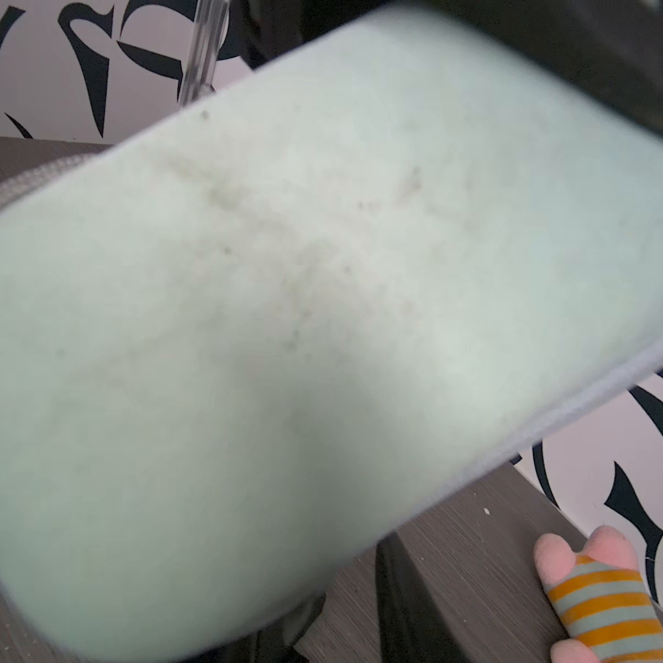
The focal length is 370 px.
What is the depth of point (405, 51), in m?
0.067
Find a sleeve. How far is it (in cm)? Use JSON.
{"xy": [281, 315], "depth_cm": 5.7}
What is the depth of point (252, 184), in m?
0.061
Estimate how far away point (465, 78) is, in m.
0.067
